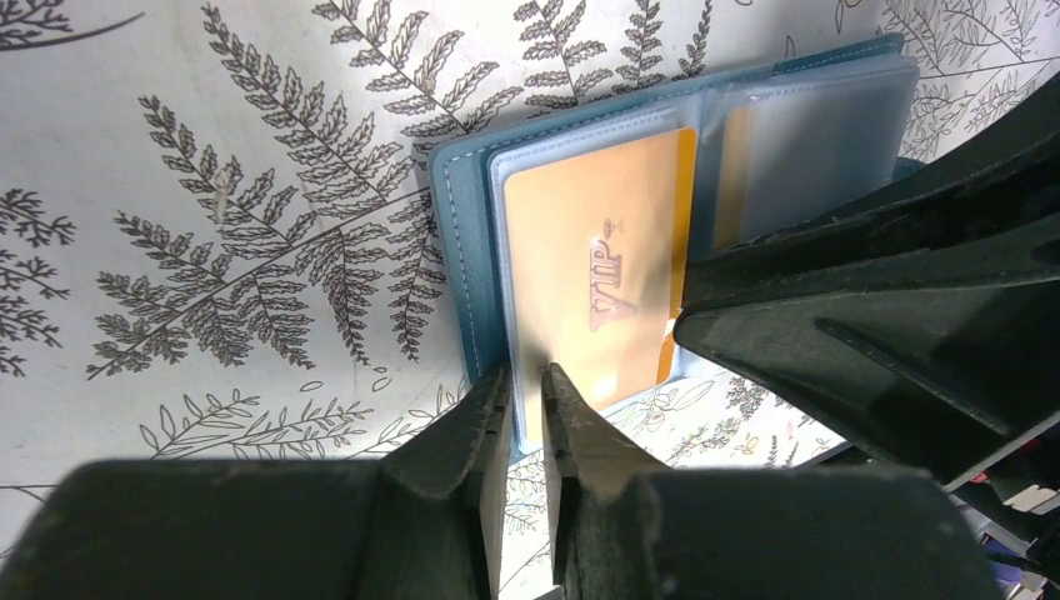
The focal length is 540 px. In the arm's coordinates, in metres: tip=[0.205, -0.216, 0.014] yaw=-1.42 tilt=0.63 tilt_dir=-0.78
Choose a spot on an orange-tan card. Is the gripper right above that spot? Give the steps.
Orange-tan card: at (598, 206)
Spot straight below the gripper: (513, 361)
Gap right in the image: about 0.017 m
Gap up in the image: about 0.047 m
Image right, in the arm's axes = (cos(yaw), sin(yaw)) = (cos(-1.42), sin(-1.42)) = (0.150, -0.989)
Image up, in the arm's axes = (-sin(yaw), cos(yaw)) = (0.989, 0.150)
Move = gap right * image right + gap up * image up = 0.017 * (0.150, -0.989) + 0.047 * (0.989, 0.150) = (0.049, -0.010) m
New position = tip + move = (0.205, -0.216) + (0.049, -0.010) = (0.254, -0.226) m
Length of the move = sqrt(0.049^2 + (-0.010)^2) = 0.050 m
Lined up (within 0.02 m)? 0.050 >= 0.02, so no
